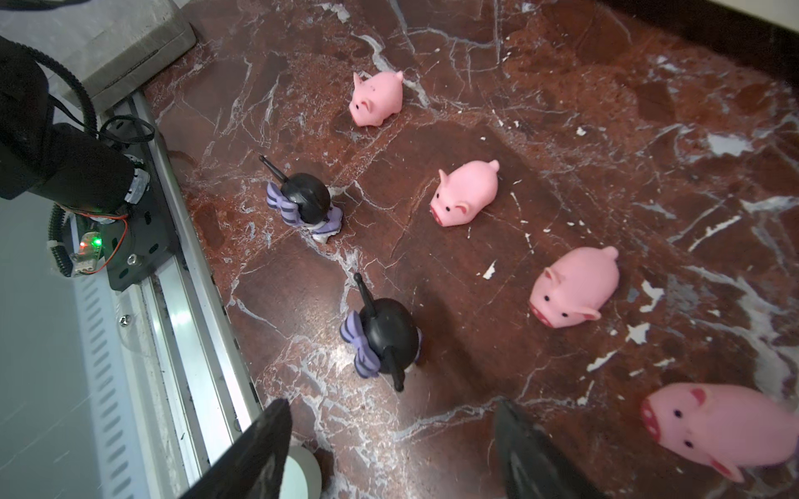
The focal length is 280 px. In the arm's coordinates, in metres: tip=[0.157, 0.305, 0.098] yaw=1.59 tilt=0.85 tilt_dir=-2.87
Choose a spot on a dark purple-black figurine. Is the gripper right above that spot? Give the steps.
Dark purple-black figurine: pixel (384, 333)
Where the gripper would land: (425, 387)
Offset right in the image ≈ -0.010 m
Offset up in the image ≈ 0.027 m
Image right, in the arm's axes = (cos(yaw), sin(yaw)) = (cos(1.59), sin(1.59)) = (-0.019, 1.000)
Image up, in the arm's axes = (-sin(yaw), cos(yaw)) = (-1.000, -0.019)
Move = offset right × image right + offset up × image up = -0.010 × (-0.019, 1.000) + 0.027 × (-1.000, -0.019) = (-0.027, -0.011) m
Target = tip + move = (0.157, 0.305) + (-0.027, -0.011) = (0.130, 0.294) m
Distance to move = √((-0.027)² + (-0.011)²) = 0.029 m
Lined up (within 0.02 m)? 0.029 ≥ 0.02, so no
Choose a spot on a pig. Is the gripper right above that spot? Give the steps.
Pig: pixel (464, 194)
Where the gripper would land: (425, 387)
Offset right in the image ≈ 0.035 m
Offset up in the image ≈ 0.108 m
Image right, in the arm's axes = (cos(yaw), sin(yaw)) = (cos(1.59), sin(1.59)) = (-0.019, 1.000)
Image up, in the arm's axes = (-sin(yaw), cos(yaw)) = (-1.000, -0.019)
Move = offset right × image right + offset up × image up = 0.035 × (-0.019, 1.000) + 0.108 × (-1.000, -0.019) = (-0.109, 0.033) m
Target = tip + move = (0.157, 0.305) + (-0.109, 0.033) = (0.048, 0.338) m
Distance to move = √((-0.109)² + 0.033²) = 0.114 m
Lined up (within 0.02 m)? 0.114 ≥ 0.02, so no
